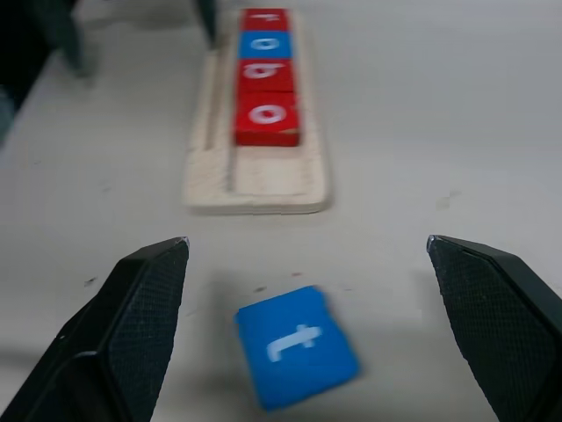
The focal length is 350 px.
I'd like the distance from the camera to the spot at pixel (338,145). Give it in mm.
168 mm
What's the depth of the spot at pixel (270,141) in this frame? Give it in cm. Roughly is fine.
16 cm
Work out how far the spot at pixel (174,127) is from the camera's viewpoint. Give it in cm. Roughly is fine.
17 cm
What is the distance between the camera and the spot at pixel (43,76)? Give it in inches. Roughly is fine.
8 in
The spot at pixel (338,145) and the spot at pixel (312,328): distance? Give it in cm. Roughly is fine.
9 cm
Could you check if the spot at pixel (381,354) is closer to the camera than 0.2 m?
yes
